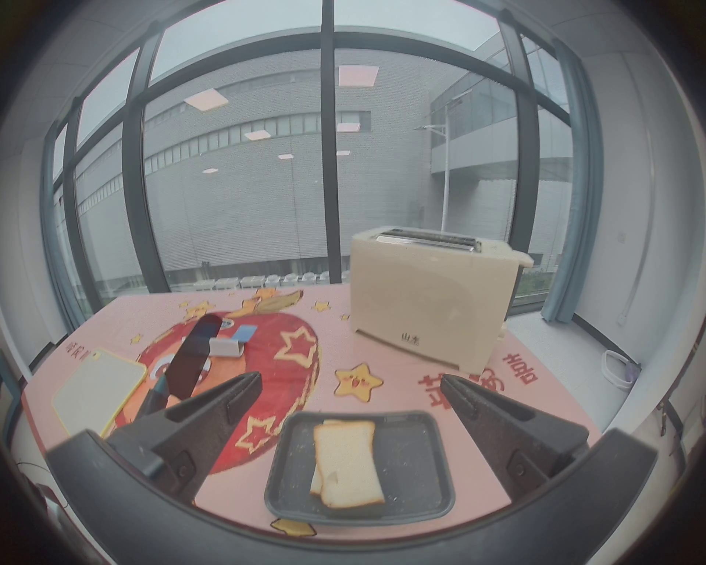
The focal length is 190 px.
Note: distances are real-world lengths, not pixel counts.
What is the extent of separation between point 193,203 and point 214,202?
175mm

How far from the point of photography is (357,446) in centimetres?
14.1

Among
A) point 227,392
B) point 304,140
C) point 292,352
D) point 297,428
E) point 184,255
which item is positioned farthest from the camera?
point 184,255

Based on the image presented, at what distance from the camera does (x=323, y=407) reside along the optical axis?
0.201 meters

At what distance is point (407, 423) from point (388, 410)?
28mm

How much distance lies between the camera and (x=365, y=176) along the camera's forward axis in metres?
1.020

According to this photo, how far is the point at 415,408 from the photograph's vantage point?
19.5cm

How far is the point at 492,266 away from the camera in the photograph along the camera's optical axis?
0.181m

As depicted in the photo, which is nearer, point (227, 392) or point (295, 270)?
point (227, 392)

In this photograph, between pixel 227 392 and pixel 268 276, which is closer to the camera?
pixel 227 392

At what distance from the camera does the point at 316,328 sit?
13.55 inches

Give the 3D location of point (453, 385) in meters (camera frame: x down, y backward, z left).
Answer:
(0.054, -0.087, -0.054)

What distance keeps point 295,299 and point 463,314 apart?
35.6cm

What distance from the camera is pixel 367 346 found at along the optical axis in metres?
0.298

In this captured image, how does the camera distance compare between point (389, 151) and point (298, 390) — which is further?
point (389, 151)

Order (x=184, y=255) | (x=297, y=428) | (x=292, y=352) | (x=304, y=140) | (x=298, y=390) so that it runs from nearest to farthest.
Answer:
1. (x=297, y=428)
2. (x=298, y=390)
3. (x=292, y=352)
4. (x=304, y=140)
5. (x=184, y=255)

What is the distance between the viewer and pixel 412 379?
9.20 inches

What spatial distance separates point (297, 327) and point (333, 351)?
0.096m

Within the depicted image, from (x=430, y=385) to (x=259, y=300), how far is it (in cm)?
40.7

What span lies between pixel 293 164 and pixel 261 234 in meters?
0.482

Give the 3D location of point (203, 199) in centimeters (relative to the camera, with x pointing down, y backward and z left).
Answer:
(-54.3, -98.6, 96.0)

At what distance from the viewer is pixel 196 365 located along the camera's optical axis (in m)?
0.220

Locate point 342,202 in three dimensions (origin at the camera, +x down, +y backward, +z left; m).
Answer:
(-0.472, -1.072, 0.059)
